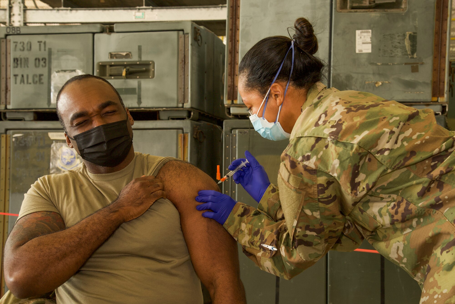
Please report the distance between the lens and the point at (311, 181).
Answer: approx. 133 cm
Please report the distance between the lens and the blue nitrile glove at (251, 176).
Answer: approx. 180 cm
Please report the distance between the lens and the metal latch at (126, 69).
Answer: approx. 227 cm
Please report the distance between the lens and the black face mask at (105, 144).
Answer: approx. 151 cm
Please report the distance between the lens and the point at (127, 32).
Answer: approx. 227 cm
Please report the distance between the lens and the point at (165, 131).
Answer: approx. 225 cm
